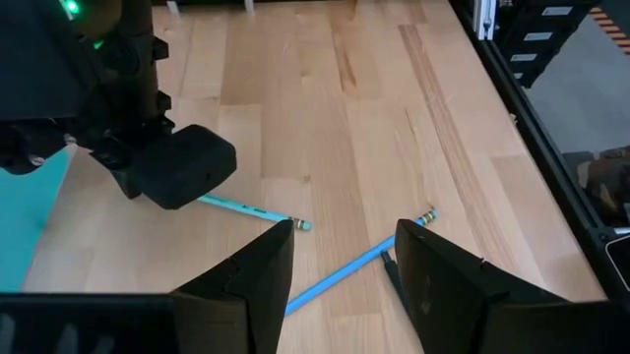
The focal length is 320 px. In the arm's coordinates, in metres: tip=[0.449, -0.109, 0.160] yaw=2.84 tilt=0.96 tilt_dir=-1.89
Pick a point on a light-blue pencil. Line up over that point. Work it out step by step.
Light-blue pencil: at (250, 212)
Going straight down, the gripper lands at: (327, 326)
Error right in the image ≈ -0.068 m
Error up in the image ≈ 0.094 m
Image right, in the arm's axes = (cos(yaw), sin(yaw)) = (cos(2.84), sin(2.84)) = (-0.955, 0.297)
Image up, in the arm's axes = (-sin(yaw), cos(yaw)) = (-0.297, -0.955)
Move = error right · image right + error up · image up = -0.068 · (-0.955, 0.297) + 0.094 · (-0.297, -0.955) = (0.037, -0.110) m
Target = tip + move = (0.449, -0.109) + (0.037, -0.110) = (0.486, -0.219) m
Length of the move = √(0.037² + (-0.110)²) = 0.116 m
Lined up already (within 0.02 m)? 0.116 ≥ 0.02, so no
